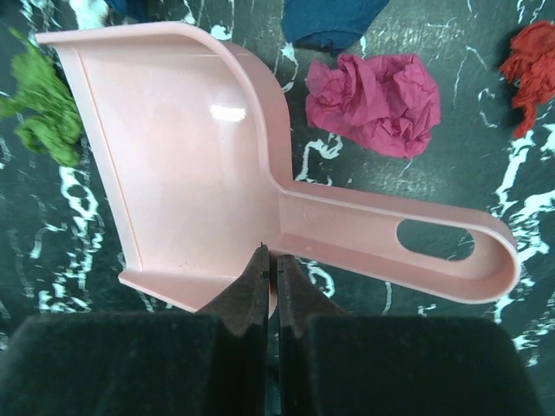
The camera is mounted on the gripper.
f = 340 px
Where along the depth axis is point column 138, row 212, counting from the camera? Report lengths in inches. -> 7.9 in
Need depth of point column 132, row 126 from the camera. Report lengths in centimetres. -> 17.7 cm
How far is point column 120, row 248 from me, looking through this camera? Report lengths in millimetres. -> 262 mm
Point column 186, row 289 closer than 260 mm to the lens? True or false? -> true
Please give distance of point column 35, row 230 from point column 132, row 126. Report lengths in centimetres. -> 15.9 cm
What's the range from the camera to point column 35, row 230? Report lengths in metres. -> 0.267 m
